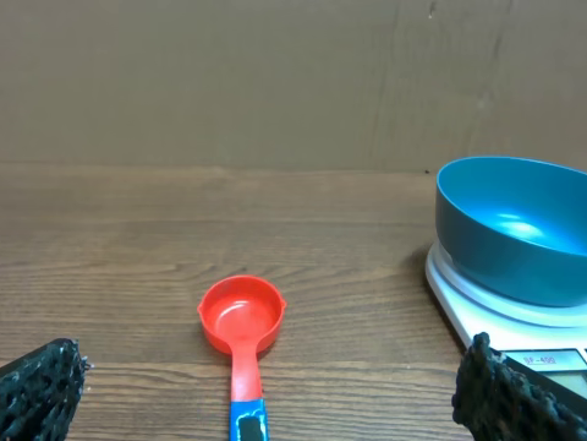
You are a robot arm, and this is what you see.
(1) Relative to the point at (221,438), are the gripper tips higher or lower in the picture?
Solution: Higher
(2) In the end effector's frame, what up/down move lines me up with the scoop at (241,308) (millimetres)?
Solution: 138mm down
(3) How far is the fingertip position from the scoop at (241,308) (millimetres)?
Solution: Approximately 240mm
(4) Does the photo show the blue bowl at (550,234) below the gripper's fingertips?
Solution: No
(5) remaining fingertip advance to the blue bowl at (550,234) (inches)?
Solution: Approximately 10.6in
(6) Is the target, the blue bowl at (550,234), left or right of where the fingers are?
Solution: Right
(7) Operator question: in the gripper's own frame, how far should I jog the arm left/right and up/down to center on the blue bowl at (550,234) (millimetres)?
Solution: 267mm right, 108mm down
